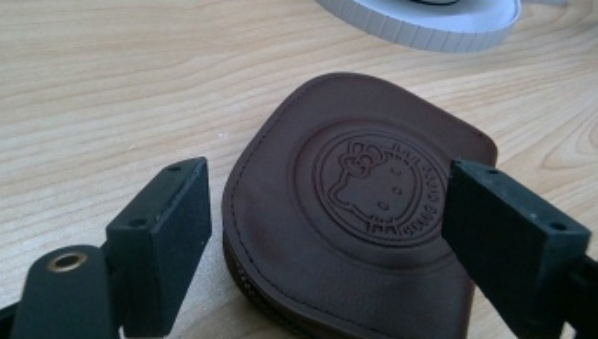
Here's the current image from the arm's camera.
Prompt: Checking: how far is the spot at (207, 268) from my camera right now?
a: 0.126 m
b: 0.272 m
Response: a

Prompt: Tell me if the spot at (139, 296) is nearer to the camera than 0.03 m.
a: Yes
b: No
Response: b

Prompt: Not the pixel distance, the real one: how far is the spot at (139, 296) from the spot at (162, 319)? Report lengths in metres.
Response: 0.006 m

Prompt: What's the z-distance of the spot at (169, 327) from the camera?
a: 0.074 m
b: 0.040 m
Response: a

Prompt: Work out whether the spot at (162, 319) or the spot at (515, 59) is the more distant one.
a: the spot at (162, 319)
b: the spot at (515, 59)
Response: b

Prompt: How much is the distance from the spot at (169, 327) to the spot at (562, 317)?
a: 0.073 m
b: 0.131 m
Response: a

